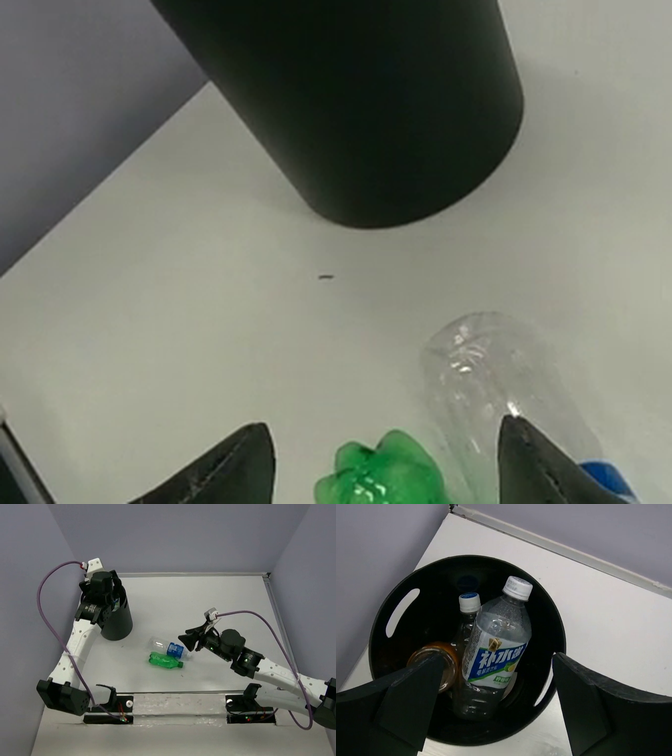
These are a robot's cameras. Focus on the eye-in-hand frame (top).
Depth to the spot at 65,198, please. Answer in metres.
0.744
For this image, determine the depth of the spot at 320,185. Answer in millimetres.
509
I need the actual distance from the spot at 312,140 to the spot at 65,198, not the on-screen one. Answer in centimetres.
35.8
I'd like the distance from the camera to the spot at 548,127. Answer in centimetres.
51.7
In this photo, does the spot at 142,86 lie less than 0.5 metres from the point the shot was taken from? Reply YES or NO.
NO
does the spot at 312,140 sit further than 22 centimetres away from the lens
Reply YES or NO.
YES
